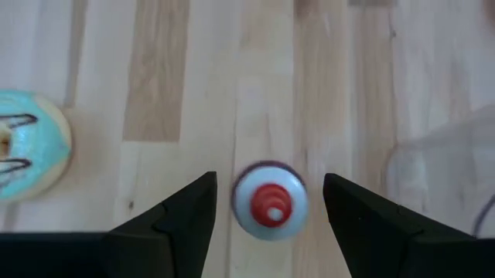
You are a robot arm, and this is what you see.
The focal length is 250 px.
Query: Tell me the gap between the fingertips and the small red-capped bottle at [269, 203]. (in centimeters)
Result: 2.4
